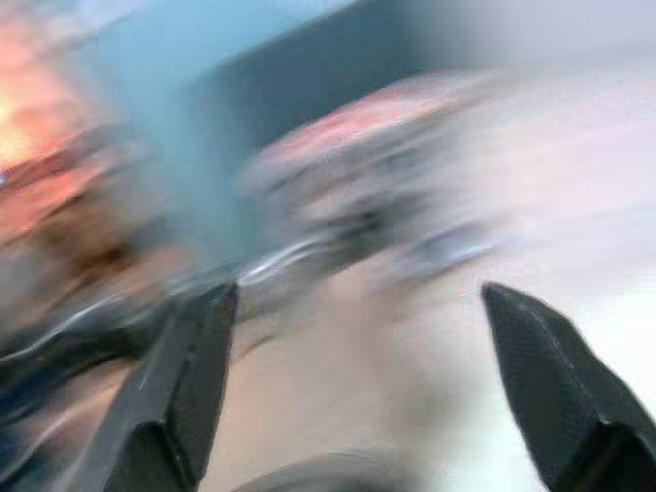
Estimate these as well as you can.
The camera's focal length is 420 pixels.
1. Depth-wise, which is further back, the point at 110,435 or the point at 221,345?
point at 221,345
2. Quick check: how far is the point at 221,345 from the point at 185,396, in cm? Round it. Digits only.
2
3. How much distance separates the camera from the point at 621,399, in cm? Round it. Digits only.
7
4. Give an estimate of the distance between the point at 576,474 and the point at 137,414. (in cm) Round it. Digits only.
7
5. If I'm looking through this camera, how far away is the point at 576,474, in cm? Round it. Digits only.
7
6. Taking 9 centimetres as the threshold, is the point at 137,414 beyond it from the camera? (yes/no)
no
